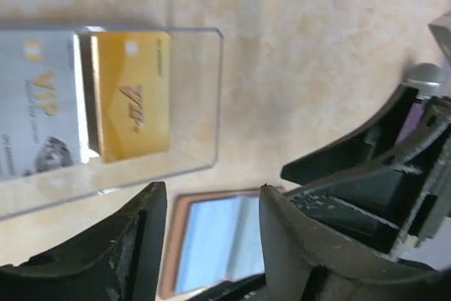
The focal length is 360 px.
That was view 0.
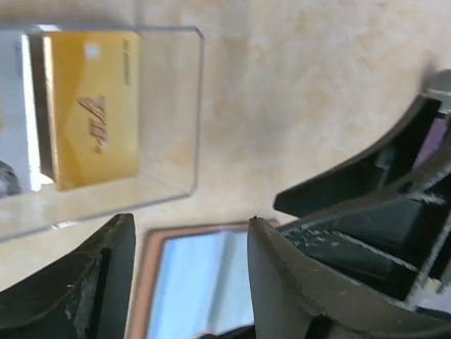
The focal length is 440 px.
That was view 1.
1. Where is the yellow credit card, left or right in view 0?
left
